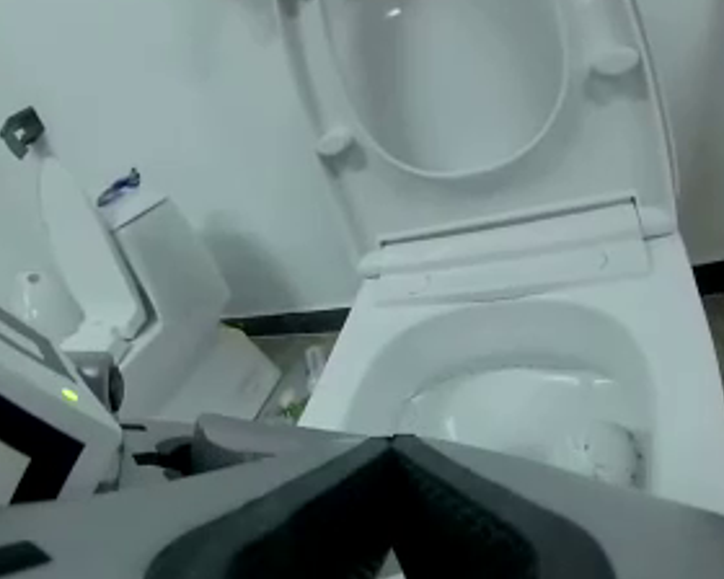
Is the camera more than 87cm away from point (471, 275)? Return a boolean.
Answer:
False
Point to a bowl.
Answer:
(518, 368)
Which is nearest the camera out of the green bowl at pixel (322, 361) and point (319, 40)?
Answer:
No green bowl in view.
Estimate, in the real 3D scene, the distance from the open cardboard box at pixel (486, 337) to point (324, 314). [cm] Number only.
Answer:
Not in view.
